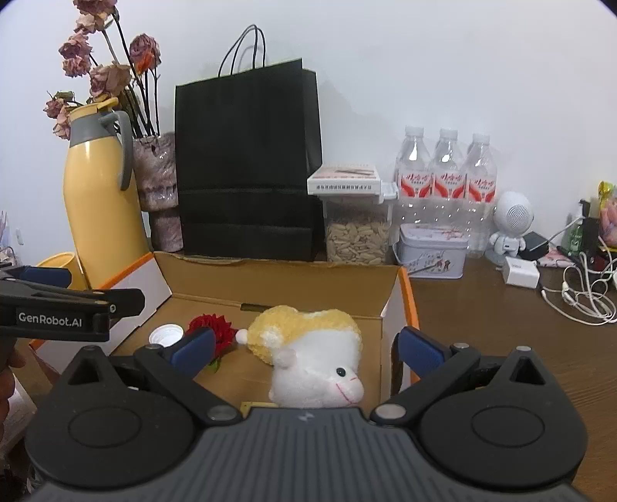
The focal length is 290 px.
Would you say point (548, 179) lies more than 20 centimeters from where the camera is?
yes

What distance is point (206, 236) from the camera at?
approximately 50.2 centimeters

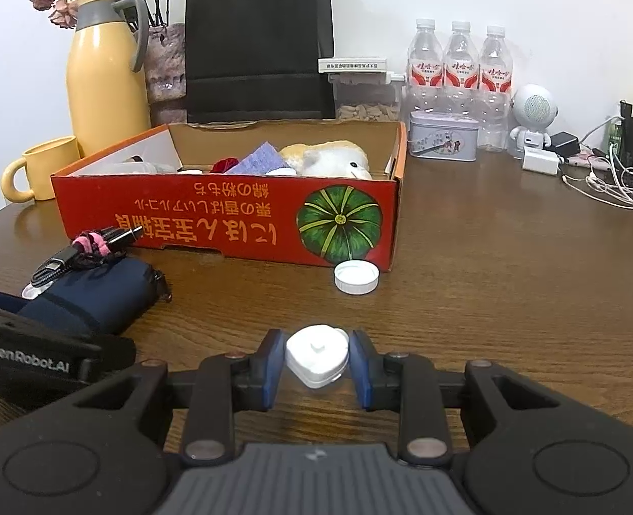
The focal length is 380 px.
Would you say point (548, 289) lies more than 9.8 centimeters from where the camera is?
yes

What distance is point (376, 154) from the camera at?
approximately 44.6 centimeters

